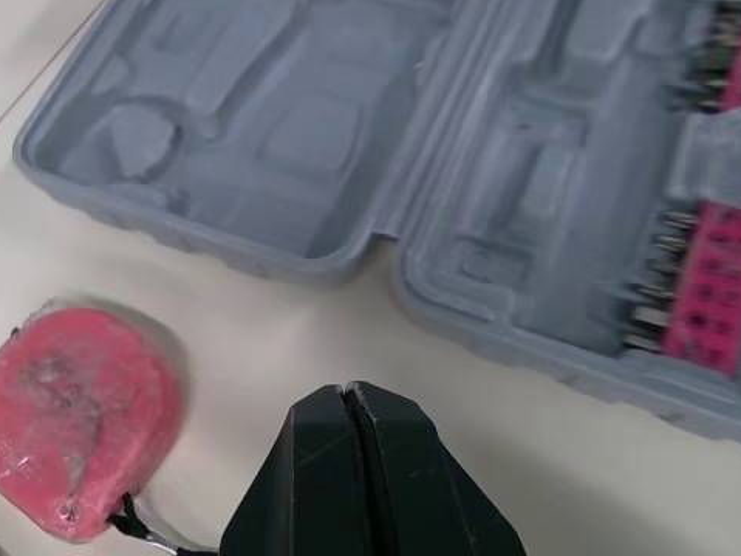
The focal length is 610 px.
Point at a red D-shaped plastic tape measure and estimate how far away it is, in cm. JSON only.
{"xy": [70, 418], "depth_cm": 16.3}
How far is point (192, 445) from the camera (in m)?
0.175
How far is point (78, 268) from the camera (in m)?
0.205
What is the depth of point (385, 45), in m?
0.210
